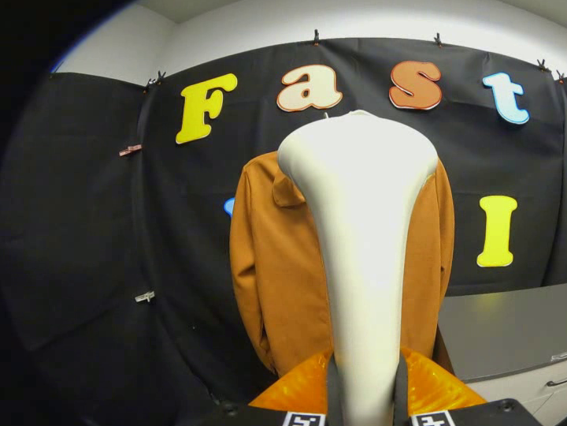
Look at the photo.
How far away from the viewer does the grey-topped cabinet at (529, 324) sit?

Somewhere near 10.9 inches.

In terms of depth, which comes first from the camera: the surface at (565, 341) or the surface at (529, 125)?

I'd say the surface at (565, 341).

In the actual world, the grey-topped cabinet at (529, 324) is how far from the surface at (387, 299)?

Around 19.4 inches.

